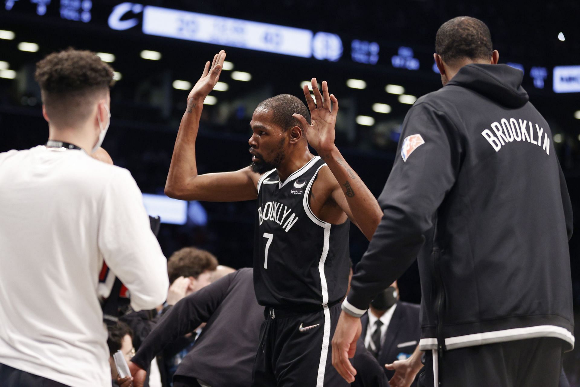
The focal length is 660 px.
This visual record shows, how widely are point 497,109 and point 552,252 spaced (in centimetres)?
60

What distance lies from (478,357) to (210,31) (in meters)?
15.3

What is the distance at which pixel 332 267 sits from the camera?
346 cm

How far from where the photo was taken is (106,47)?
58.2 ft

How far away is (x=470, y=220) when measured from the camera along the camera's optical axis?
8.18ft

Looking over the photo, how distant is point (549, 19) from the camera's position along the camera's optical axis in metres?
20.2

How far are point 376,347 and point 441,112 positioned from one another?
3805mm

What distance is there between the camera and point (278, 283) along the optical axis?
11.3 feet

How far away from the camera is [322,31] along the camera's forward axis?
1808 centimetres

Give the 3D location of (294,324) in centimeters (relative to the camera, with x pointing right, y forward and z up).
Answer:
(2, 338, -67)

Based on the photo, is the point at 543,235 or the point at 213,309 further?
the point at 213,309

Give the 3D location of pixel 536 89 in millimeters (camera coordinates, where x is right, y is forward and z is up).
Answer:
(7254, 19578, 3069)

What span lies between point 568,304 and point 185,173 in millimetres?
2215

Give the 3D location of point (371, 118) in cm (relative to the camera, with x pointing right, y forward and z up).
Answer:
(279, 2284, 257)

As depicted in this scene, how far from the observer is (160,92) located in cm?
1941

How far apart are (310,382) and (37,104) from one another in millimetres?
15399

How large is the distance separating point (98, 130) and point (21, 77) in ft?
55.7

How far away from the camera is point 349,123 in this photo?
21438 mm

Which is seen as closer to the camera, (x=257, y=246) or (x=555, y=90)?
(x=257, y=246)

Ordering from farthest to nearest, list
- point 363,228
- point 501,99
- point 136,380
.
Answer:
point 136,380 → point 363,228 → point 501,99

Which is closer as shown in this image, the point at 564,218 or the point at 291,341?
the point at 564,218

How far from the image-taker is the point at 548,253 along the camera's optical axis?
2.54m

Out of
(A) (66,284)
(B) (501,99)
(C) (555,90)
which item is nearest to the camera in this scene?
(A) (66,284)
